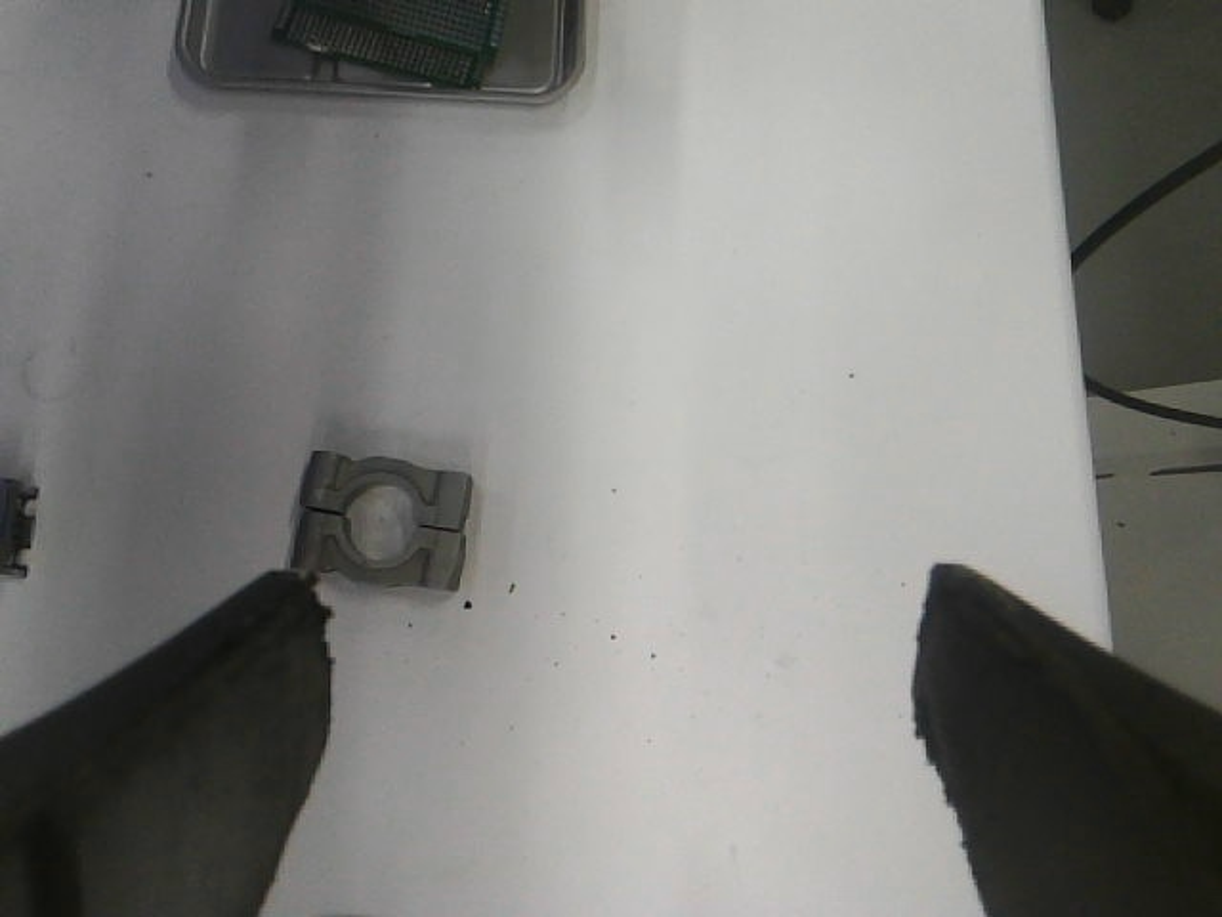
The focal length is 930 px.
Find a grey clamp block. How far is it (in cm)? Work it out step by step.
Position in the image: (430, 558)
Endpoints: (304, 510), (461, 531)
Size in the image = sqrt((461 - 304)^2 + (531 - 510)^2) = 158 px
Actual size ≈ 5.0 cm
Depth = focal length * actual size / size in the image = 930 * 5.0 / 158 = 29.4 cm
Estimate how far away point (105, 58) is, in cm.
34.3
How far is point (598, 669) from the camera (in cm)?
30.0
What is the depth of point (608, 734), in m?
0.296
